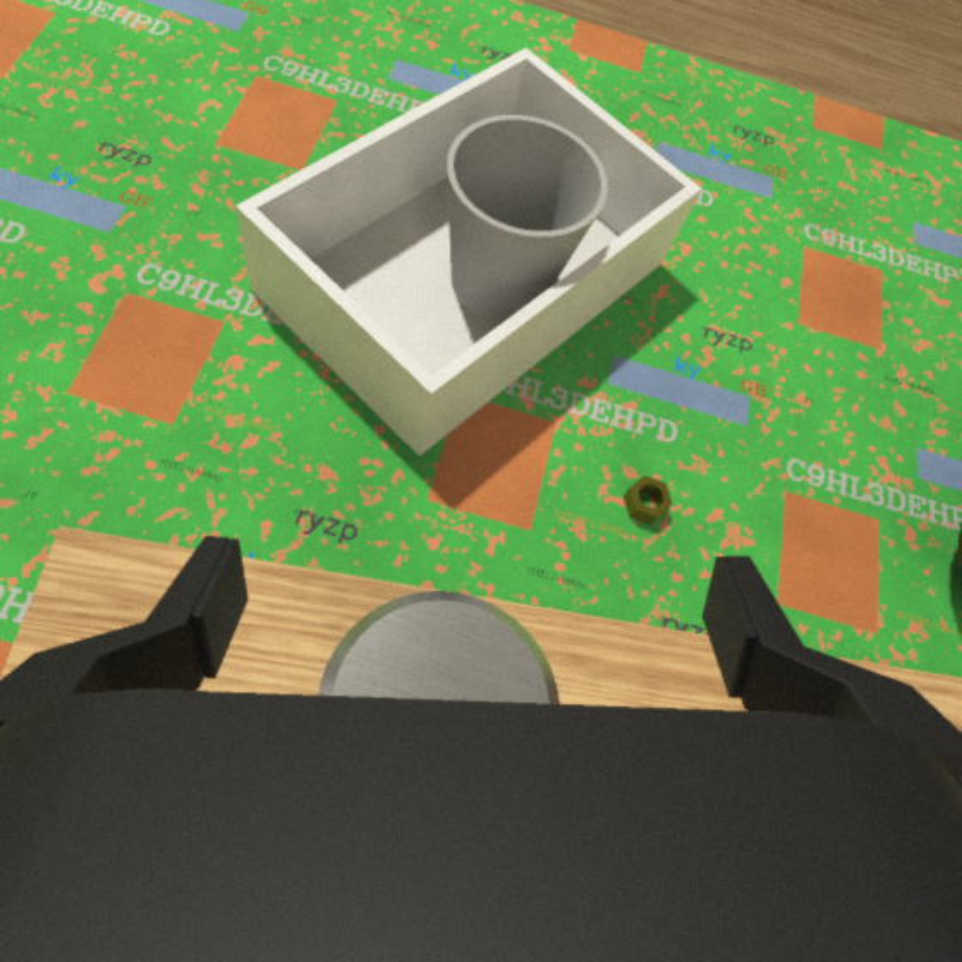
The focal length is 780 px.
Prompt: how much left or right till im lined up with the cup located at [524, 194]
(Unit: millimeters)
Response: Right by 18 mm

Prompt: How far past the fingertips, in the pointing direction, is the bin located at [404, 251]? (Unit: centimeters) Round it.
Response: 32 cm

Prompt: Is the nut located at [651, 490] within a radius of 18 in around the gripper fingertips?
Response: Yes

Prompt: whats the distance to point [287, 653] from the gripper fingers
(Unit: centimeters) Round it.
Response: 21 cm

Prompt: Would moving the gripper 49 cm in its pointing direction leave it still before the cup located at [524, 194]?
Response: No

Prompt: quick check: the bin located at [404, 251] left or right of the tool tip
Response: Left

